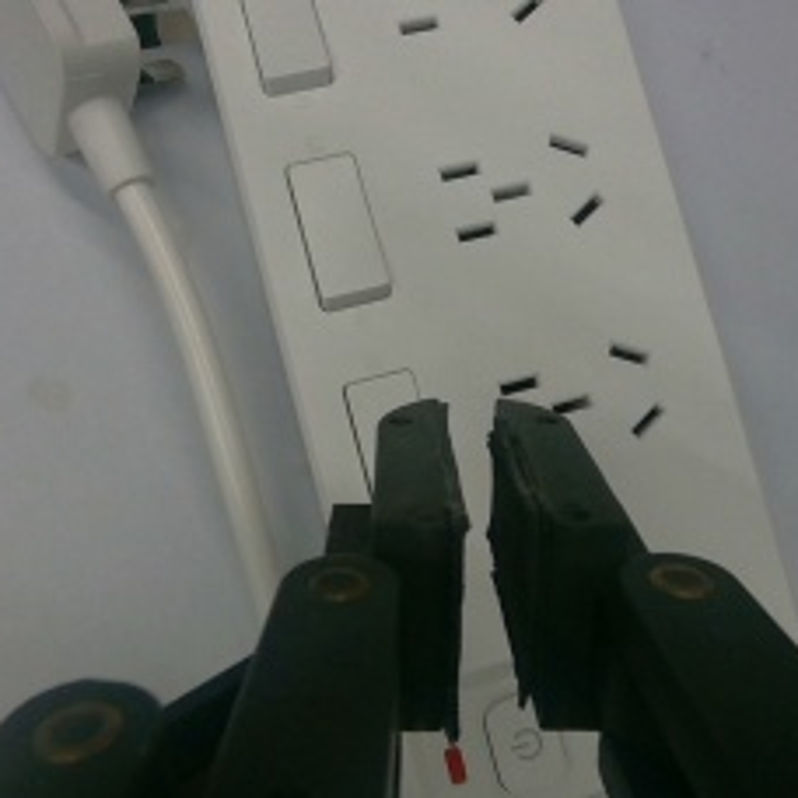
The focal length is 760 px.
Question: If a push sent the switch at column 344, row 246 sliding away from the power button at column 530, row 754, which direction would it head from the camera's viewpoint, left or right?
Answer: Left.

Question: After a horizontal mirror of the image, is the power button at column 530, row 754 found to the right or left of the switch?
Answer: Left.

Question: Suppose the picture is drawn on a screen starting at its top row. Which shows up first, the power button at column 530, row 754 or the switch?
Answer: The switch.

